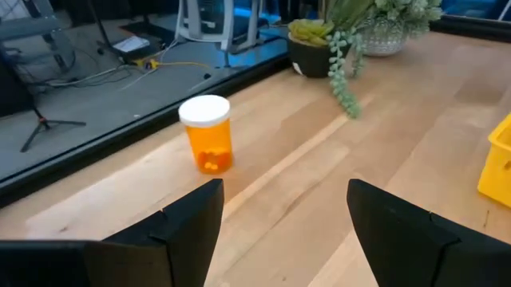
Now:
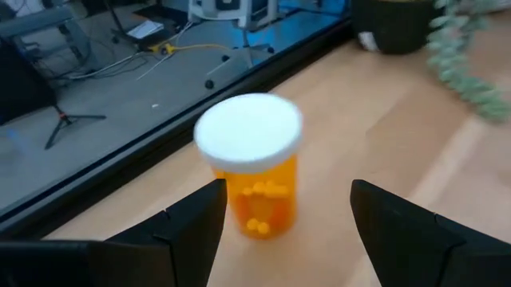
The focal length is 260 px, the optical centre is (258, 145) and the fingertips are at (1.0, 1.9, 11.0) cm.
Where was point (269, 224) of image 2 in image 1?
[217, 165]
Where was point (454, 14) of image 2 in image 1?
[340, 56]
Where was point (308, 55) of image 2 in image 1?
[259, 74]
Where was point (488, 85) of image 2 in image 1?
[354, 98]
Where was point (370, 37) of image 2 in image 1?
[297, 65]
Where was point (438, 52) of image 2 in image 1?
[333, 77]
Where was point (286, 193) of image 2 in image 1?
[227, 151]
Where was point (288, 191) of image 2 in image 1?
[228, 150]
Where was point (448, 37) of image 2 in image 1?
[337, 68]
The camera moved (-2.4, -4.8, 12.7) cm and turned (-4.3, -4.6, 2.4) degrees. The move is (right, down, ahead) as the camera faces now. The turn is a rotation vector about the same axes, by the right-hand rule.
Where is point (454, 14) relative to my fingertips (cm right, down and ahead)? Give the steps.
In image 1: (340, 56)
Lens distortion: small
With the camera's turn undone = (340, 56) rotated by (4.3, 4.6, -2.4) degrees = (362, 27)
Shift in x = 362 - 454 = -92 px
Pixels from centre = 362 - 258 = 104 px
Depth = (focal length * move right - pixels from centre * move ahead) / shift = (260 * (-2.4) - 104 * 12.7) / (-92) = (-624 - 1320.8) / (-92) = -1944.8 / (-92) = 21.1 cm
Right of the camera: about 16.2 cm
Down from the camera: about -10.8 cm
Offset = (right, down, depth) - fingertips = (16.2, -10.8, 21.1) - (1.0, 1.9, 11.0) = (15.2, -12.7, 10.1) cm
If I closed now, would that point be between the fingertips? no
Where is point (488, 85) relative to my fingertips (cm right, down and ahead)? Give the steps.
In image 1: (354, 98)
Lens distortion: small
With the camera's turn undone = (354, 98) rotated by (4.3, 4.6, -2.4) degrees = (378, 71)
Shift in x = 378 - 488 = -110 px
Pixels from centre = 378 - 258 = 120 px
Depth = (focal length * move right - pixels from centre * move ahead) / shift = (260 * (-2.4) - 120 * 12.7) / (-110) = (-624 - 1524) / (-110) = -2148 / (-110) = 19.5 cm
Right of the camera: about 17.5 cm
Down from the camera: about -4.6 cm
Offset = (right, down, depth) - fingertips = (17.5, -4.6, 19.5) - (1.0, 1.9, 11.0) = (16.5, -6.5, 8.5) cm
If I closed now, would that point be between the fingertips? no
